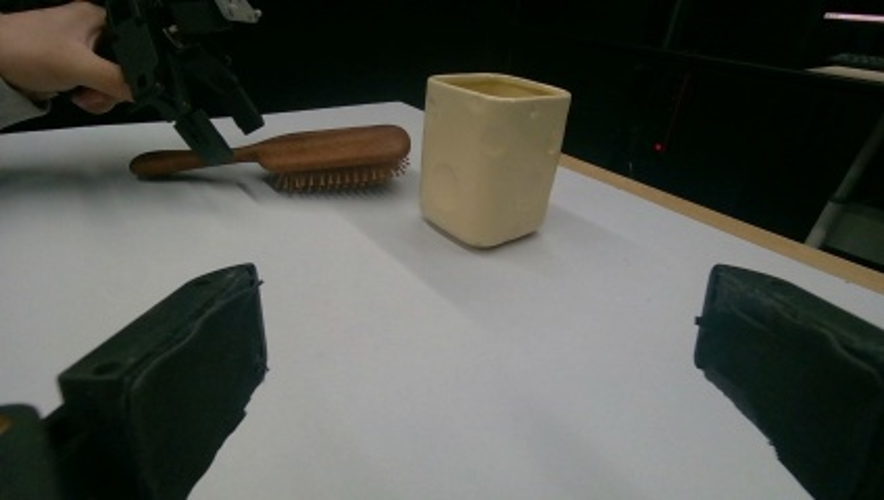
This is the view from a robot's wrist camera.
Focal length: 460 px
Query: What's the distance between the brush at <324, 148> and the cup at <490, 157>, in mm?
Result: 162 mm.
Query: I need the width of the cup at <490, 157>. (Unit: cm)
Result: 9.8 cm.
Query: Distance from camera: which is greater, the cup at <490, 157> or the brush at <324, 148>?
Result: The brush.
